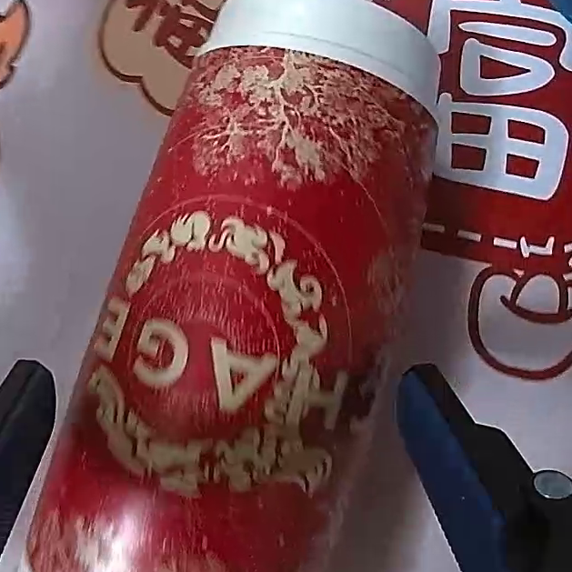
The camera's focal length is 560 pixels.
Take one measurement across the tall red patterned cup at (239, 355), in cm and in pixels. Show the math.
True span: about 6.1 cm
Opposite edges: (102, 311), (375, 400)
Apparent span = sqrt((375 - 102)^2 + (400 - 311)^2) = 287 px
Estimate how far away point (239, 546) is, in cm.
9.5
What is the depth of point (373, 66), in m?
0.113
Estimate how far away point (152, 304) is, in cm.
10.9
